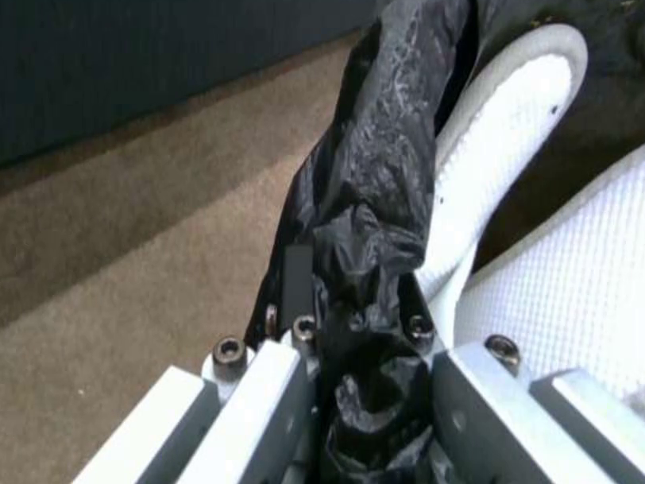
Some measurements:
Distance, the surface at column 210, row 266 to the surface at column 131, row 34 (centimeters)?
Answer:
26.1
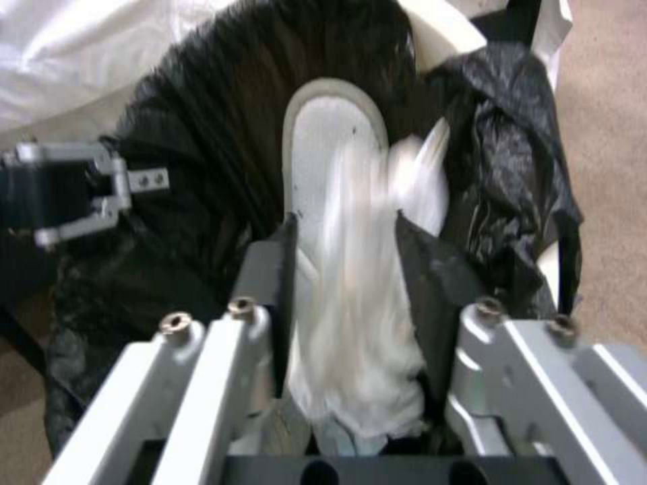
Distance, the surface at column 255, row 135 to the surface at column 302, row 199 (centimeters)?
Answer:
5.4
